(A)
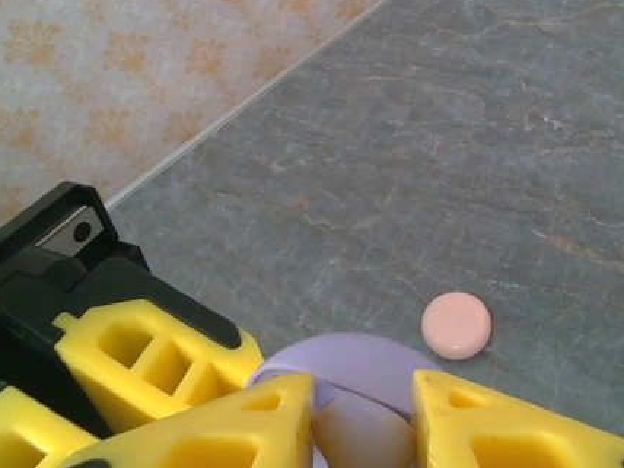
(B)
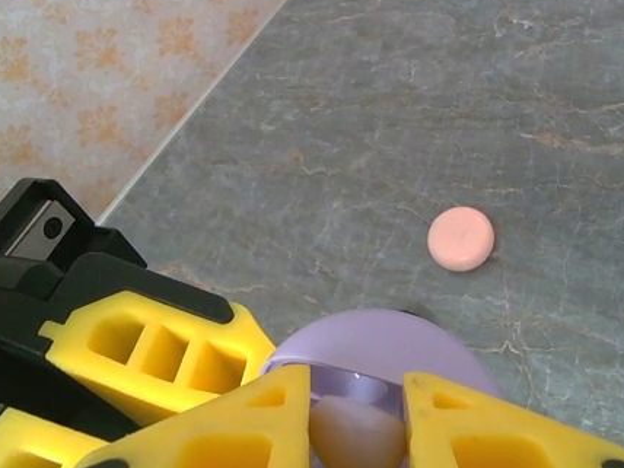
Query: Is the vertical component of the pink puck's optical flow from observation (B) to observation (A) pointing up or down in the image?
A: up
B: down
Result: B
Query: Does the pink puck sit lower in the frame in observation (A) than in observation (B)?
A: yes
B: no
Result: A
